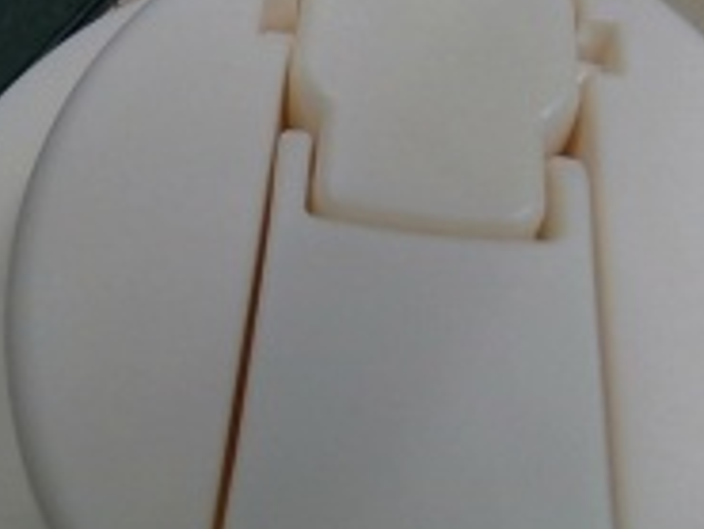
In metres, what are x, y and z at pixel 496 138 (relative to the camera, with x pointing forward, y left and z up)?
(0.067, -0.011, 0.010)

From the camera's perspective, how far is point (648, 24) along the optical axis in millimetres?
76

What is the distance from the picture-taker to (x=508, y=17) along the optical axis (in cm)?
7.3

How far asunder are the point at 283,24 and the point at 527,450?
0.043m

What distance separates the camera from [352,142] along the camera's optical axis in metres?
0.065

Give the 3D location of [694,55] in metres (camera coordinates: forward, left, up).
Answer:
(0.075, -0.030, 0.018)

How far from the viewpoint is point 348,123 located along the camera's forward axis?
0.066 meters

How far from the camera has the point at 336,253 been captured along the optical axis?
6.0 centimetres

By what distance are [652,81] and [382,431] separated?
0.040m

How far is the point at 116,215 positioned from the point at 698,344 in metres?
0.044

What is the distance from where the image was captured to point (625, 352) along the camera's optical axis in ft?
0.194

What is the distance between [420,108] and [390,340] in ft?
0.068

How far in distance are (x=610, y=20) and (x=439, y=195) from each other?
0.026 m

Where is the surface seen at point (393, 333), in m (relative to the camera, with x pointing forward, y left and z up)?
(0.058, -0.003, -0.005)

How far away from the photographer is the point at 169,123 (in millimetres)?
66

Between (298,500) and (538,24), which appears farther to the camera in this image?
(538,24)

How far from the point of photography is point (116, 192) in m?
0.063

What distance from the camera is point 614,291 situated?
0.062 meters

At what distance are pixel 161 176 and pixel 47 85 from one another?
0.91 inches
